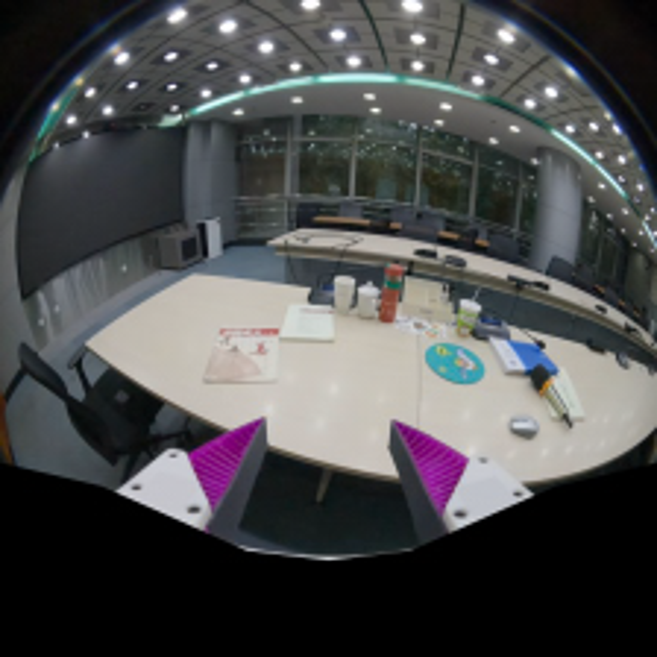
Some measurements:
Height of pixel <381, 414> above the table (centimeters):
0.0
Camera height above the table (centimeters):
48.2
